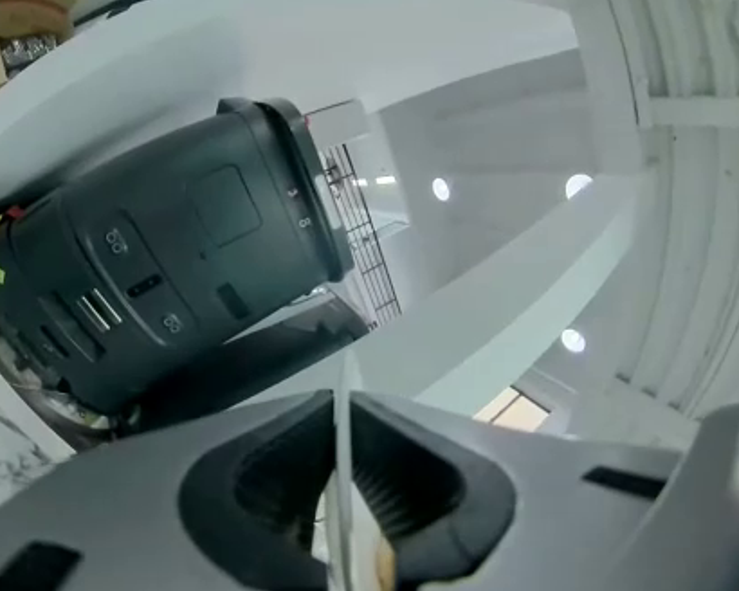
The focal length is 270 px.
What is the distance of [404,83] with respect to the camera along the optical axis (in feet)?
5.157

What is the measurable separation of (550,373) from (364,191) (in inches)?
205.44

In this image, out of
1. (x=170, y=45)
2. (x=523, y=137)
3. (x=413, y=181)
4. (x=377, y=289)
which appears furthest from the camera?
(x=377, y=289)

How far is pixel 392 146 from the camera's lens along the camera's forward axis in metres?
5.405

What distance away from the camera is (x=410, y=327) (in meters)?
0.656

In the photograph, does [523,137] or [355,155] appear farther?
[355,155]

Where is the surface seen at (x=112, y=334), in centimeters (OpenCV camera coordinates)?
(-59.3, 11.1, 48.1)

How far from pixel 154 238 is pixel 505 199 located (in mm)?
5159

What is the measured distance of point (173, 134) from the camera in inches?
17.15

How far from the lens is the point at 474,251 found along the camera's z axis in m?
5.589

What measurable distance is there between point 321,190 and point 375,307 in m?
6.063

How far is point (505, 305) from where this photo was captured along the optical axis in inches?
23.69

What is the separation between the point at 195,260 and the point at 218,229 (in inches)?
3.42

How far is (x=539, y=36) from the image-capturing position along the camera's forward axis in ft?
3.300

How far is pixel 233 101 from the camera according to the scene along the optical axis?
0.496 metres

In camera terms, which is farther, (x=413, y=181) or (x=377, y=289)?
(x=377, y=289)

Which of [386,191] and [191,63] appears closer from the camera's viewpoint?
[191,63]

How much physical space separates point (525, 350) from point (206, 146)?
849 mm

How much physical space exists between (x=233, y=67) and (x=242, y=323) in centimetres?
68.2

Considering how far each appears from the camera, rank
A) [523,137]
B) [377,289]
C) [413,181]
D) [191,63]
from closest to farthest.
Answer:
[191,63] < [523,137] < [413,181] < [377,289]

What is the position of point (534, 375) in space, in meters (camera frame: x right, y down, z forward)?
(3.293, 1.655, 5.075)

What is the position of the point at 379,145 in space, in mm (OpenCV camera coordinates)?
(261, -3181, 5233)

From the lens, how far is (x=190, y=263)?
0.515m
